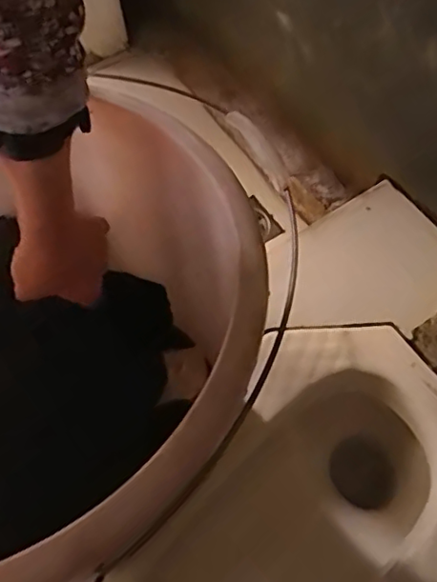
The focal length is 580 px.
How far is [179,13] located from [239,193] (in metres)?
0.883

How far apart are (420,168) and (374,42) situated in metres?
0.193

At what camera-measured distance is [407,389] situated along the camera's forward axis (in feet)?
2.302

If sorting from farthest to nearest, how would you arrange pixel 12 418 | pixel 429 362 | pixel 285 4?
pixel 285 4 > pixel 429 362 > pixel 12 418

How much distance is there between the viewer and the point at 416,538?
651 mm

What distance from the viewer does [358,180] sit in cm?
94.6

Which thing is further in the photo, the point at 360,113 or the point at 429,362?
the point at 360,113

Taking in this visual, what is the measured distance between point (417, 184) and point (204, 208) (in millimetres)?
494

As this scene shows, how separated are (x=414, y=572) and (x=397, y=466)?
15.5 centimetres

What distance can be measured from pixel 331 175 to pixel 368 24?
294mm

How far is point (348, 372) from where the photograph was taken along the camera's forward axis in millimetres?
728

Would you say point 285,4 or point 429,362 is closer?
point 429,362

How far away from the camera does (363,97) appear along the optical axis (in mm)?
845

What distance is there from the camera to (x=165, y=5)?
1.156 meters

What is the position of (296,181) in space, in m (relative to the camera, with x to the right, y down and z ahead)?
(0.140, -0.197, 1.020)

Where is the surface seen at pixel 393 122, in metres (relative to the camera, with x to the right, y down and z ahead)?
(0.258, -0.249, 0.812)

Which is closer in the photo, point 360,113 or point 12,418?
point 12,418

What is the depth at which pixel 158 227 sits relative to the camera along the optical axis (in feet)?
1.747

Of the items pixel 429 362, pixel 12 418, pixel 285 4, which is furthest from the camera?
pixel 285 4

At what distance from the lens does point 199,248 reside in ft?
1.647

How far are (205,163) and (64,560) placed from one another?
0.254 m

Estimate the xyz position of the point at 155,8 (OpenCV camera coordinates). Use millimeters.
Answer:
(-131, -588, 1172)

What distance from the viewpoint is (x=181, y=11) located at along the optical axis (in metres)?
1.141
